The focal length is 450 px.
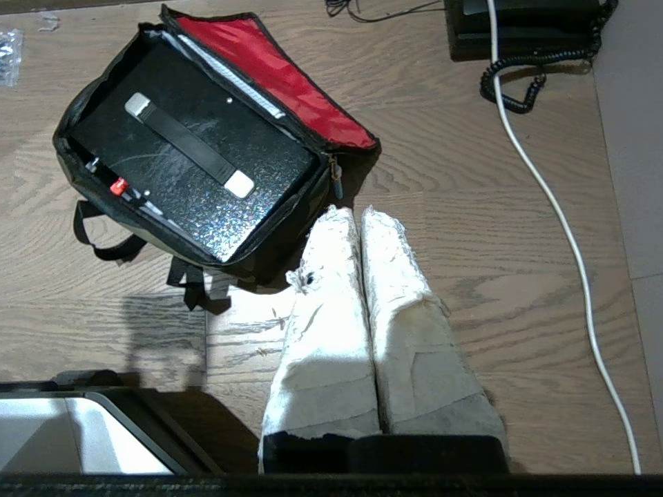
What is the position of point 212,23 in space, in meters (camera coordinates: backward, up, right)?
(-0.675, 0.344, -0.183)

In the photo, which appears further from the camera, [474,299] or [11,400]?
[474,299]

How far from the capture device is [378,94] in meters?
0.71

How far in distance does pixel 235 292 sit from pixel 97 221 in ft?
0.81

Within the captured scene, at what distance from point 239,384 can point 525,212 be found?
0.49 meters

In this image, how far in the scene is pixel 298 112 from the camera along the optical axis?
63.9cm

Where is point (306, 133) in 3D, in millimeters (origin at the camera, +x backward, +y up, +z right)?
(-538, 138, -31)

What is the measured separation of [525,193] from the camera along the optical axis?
0.67 m

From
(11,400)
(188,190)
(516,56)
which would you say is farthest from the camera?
(516,56)

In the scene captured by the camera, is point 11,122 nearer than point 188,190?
No

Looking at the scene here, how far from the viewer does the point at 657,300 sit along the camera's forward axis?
1.959ft

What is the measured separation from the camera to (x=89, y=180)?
0.54m

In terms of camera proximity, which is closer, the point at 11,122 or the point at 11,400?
the point at 11,400

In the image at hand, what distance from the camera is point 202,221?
1.705 ft

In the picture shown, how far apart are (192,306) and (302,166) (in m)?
0.27

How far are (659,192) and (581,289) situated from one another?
0.16 meters

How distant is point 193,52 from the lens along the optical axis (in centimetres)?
55.9

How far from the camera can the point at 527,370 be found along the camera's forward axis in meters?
0.62

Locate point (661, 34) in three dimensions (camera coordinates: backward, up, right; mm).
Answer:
(-556, 263, 405)

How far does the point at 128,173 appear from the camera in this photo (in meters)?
0.54

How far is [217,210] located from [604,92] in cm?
59.8

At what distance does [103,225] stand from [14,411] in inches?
13.06

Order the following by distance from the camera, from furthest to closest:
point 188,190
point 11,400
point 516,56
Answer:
point 516,56 → point 188,190 → point 11,400
